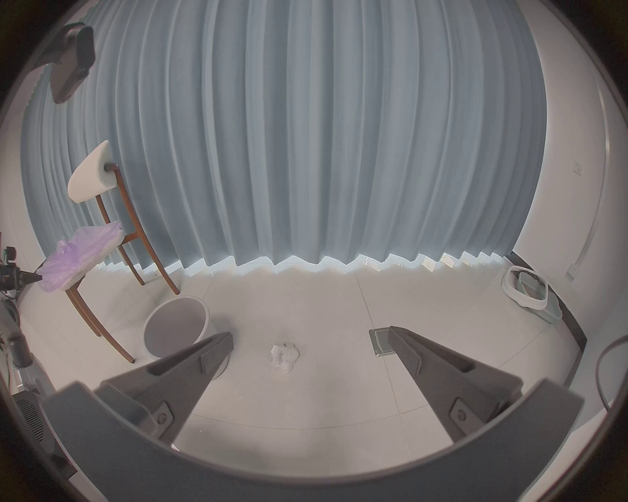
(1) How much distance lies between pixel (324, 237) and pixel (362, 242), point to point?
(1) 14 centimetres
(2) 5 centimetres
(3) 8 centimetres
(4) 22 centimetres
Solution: 4
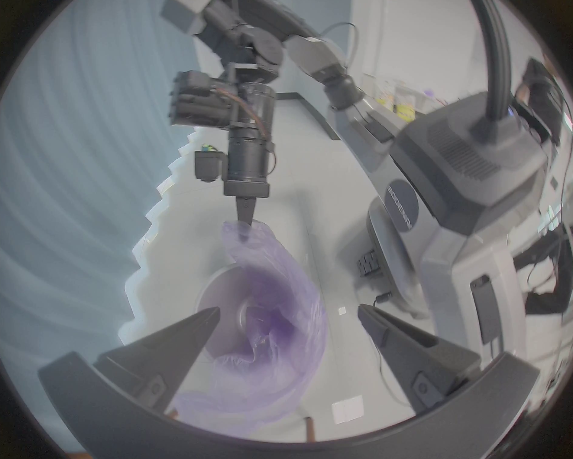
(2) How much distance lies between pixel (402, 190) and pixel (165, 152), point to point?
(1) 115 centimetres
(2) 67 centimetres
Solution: 1
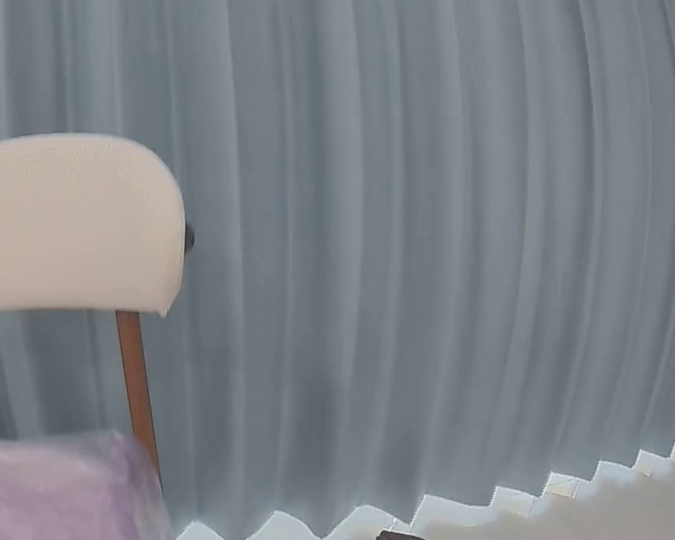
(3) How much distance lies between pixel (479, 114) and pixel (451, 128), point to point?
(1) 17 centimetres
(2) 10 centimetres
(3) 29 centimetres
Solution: 2
